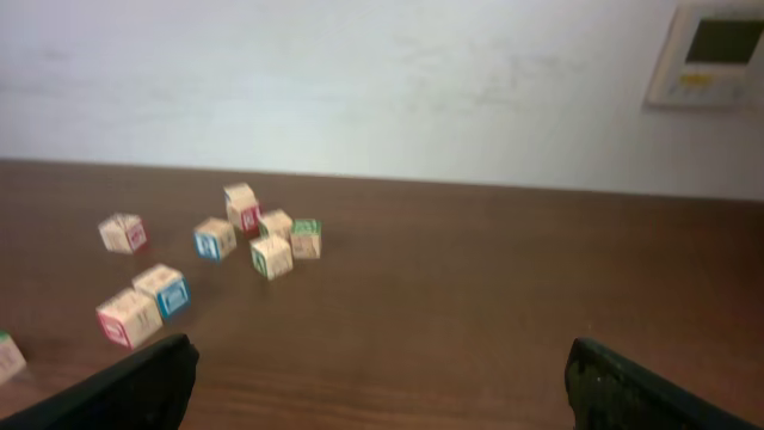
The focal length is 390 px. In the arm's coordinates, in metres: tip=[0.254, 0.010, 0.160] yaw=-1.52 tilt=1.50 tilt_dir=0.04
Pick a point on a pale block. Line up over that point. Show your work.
Pale block: at (128, 314)
Spot straight below the gripper: below the image
Error right in the image ≈ -0.195 m
Error up in the image ≈ 0.161 m
Image right, in the arm's axes = (cos(yaw), sin(yaw)) = (cos(-1.52), sin(-1.52)) = (0.051, -0.999)
Image up, in the arm's axes = (-sin(yaw), cos(yaw)) = (0.999, 0.051)
Move = error right * image right + error up * image up = -0.195 * (0.051, -0.999) + 0.161 * (0.999, 0.051) = (0.151, 0.203) m
Target = tip + move = (0.254, 0.010) + (0.151, 0.203) = (0.405, 0.213) m
Length of the move = sqrt(0.151^2 + 0.203^2) = 0.253 m
Lined up to begin with (within 0.02 m)? 0.253 >= 0.02, so no
